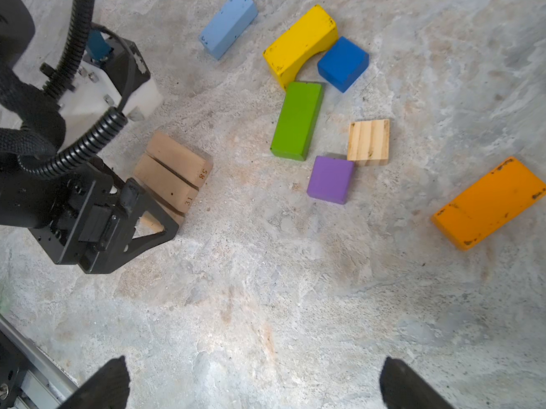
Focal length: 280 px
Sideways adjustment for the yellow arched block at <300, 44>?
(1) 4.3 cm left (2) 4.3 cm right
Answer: (2)
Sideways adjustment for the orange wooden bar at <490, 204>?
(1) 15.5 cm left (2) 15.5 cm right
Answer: (2)
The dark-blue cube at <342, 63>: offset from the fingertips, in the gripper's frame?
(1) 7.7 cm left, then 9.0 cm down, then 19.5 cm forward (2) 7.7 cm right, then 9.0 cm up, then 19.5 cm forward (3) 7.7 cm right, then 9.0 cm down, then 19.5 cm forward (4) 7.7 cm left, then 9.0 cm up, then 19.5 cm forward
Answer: (2)
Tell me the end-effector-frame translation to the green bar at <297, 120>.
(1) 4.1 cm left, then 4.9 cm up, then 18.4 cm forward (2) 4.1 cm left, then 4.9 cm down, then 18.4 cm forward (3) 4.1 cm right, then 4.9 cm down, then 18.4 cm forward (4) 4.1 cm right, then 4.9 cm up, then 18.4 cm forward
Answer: (4)
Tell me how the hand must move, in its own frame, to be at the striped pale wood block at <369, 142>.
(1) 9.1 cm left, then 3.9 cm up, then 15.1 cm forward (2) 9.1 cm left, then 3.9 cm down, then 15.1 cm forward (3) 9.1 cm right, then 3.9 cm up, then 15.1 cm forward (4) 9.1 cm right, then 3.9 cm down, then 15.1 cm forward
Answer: (3)
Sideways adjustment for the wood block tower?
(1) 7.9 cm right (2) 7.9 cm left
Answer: (2)
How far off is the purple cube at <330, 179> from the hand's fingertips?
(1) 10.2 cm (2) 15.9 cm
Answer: (2)
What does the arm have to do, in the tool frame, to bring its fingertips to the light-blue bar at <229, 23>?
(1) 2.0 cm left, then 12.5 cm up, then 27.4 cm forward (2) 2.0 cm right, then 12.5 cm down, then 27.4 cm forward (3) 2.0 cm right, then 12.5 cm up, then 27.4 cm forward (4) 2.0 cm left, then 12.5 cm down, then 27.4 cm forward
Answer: (1)
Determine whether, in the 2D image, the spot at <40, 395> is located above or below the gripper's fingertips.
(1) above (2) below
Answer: (2)
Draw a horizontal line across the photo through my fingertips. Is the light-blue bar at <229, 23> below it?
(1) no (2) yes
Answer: (1)
